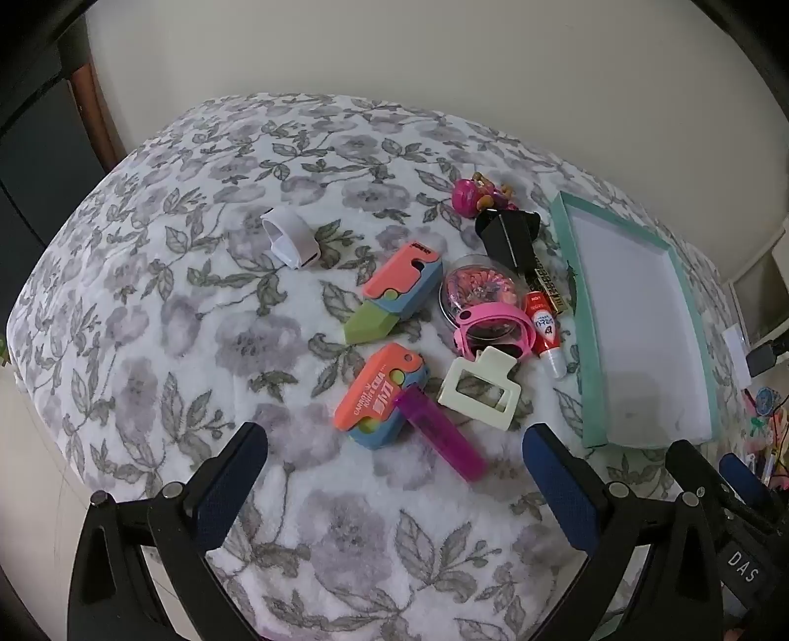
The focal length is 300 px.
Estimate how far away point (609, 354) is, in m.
0.236
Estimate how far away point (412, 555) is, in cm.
16.2
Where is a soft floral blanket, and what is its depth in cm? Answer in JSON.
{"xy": [148, 306], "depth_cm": 22.0}
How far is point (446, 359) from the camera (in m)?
0.225
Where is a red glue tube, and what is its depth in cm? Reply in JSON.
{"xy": [545, 328], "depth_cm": 22.2}
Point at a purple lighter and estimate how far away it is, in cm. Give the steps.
Location: (442, 434)
Endpoints: (431, 445), (453, 424)
Size in pixels = √((453 − 431)² + (445 − 424)²) = 30 px
Physical size ≈ 1.9 cm
Depth = focal length × physical size / size in pixels = 300 × 1.9 / 30 = 19.0 cm
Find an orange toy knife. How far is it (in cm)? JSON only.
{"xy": [377, 402], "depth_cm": 18.6}
